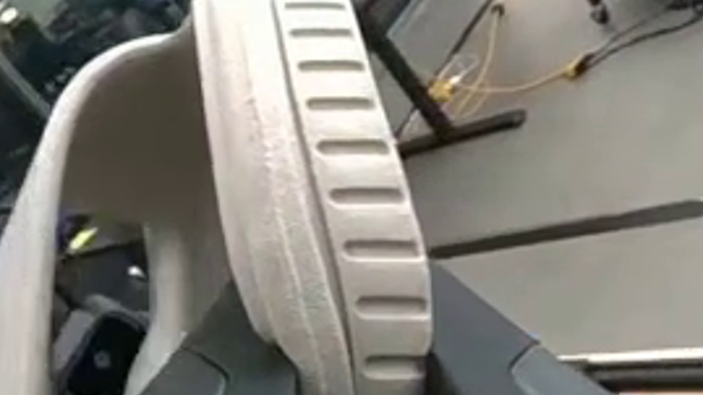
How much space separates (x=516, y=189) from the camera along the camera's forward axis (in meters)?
3.08

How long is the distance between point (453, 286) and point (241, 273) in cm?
2.4

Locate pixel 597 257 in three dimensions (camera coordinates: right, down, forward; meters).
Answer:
(0.692, 0.166, 2.533)

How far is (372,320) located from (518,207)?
9.677ft

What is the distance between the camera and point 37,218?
0.418ft

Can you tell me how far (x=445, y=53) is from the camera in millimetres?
4535

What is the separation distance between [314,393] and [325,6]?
1.78 inches

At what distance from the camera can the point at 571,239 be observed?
2665 mm

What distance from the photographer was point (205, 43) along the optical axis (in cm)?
9.8

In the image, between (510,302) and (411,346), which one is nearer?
(411,346)

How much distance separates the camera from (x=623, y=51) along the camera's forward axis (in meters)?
3.38

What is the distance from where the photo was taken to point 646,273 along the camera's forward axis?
235.7 centimetres

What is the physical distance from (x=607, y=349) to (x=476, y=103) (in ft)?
5.88

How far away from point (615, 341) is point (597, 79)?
54.64 inches

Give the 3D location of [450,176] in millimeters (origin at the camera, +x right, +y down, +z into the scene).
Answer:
(383, -88, 3437)

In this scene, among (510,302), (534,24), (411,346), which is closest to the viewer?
(411,346)

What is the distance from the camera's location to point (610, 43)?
3.46 meters

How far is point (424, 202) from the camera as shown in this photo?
341.6 cm

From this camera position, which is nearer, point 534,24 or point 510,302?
point 510,302

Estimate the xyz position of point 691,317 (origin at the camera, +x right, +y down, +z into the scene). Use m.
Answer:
(0.801, 0.281, 2.143)

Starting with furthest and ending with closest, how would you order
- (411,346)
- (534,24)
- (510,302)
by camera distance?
(534,24) → (510,302) → (411,346)
